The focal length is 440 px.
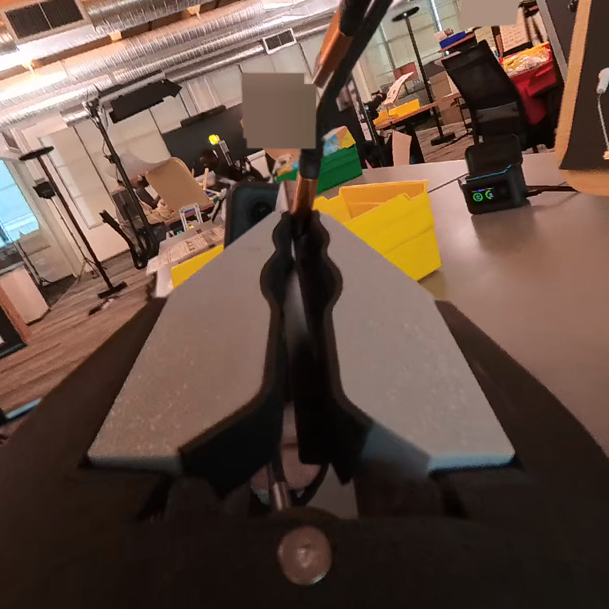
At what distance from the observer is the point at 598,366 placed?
0.938 ft

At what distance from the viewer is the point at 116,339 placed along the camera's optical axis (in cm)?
8.5

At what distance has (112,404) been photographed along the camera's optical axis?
7.4cm

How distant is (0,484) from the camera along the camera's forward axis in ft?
0.209

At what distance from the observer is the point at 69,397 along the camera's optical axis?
0.074m

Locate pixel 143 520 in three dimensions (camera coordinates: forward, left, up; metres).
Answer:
(0.061, 0.021, -0.027)

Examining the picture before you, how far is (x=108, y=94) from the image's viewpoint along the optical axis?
5.130ft

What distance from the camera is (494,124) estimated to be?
103.68 inches

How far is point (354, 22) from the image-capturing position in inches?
4.23

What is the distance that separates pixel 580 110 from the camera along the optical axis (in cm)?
34.5

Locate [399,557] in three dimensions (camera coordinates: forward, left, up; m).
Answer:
(0.054, -0.011, -0.028)

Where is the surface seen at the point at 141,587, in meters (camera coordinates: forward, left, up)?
(0.051, 0.018, -0.030)
